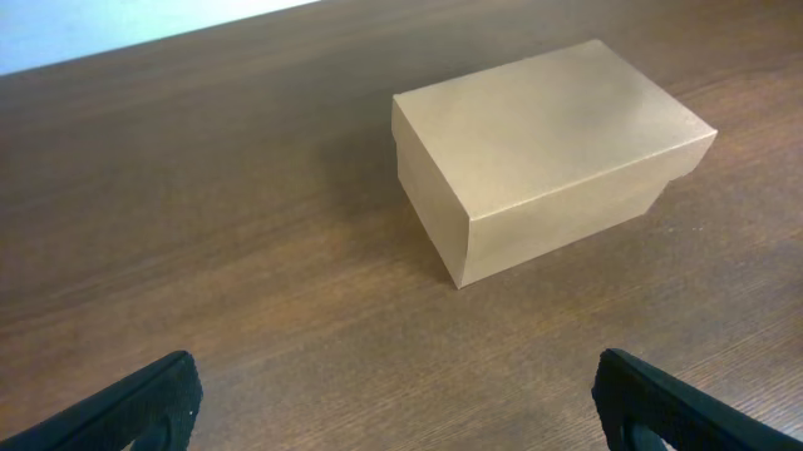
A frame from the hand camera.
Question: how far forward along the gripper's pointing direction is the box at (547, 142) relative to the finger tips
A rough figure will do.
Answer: 21 centimetres

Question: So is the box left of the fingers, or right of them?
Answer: right

